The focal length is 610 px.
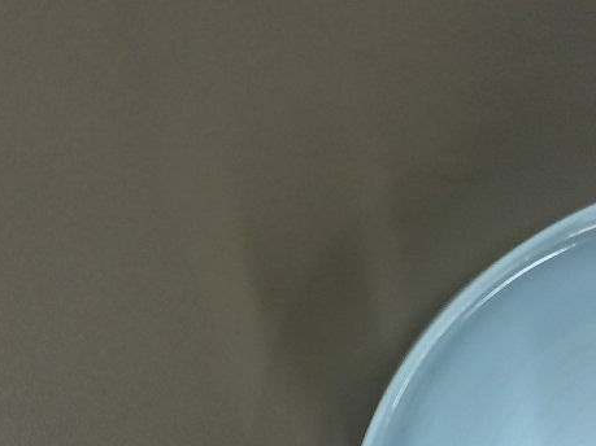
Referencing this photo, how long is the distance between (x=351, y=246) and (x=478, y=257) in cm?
3.5

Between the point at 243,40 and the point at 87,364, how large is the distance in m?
0.089

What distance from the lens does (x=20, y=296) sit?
0.149 metres

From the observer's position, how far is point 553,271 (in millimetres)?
155

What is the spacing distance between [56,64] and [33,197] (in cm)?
3.2

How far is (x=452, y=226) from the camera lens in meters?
0.160

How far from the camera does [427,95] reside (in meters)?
0.155

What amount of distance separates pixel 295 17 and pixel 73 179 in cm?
6.6

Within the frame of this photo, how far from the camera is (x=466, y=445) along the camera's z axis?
15.6cm

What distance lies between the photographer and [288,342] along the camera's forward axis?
159 mm

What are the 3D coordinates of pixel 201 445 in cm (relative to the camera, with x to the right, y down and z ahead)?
(-2.6, 5.9, 15.9)

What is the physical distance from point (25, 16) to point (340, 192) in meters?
0.084

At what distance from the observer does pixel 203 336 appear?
156 millimetres

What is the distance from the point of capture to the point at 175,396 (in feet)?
0.515

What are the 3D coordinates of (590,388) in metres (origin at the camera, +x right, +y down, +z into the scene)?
(0.077, 0.044, 0.158)

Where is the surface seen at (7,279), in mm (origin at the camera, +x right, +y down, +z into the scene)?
(-71, 14, 148)

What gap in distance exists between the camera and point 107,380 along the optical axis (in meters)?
0.154
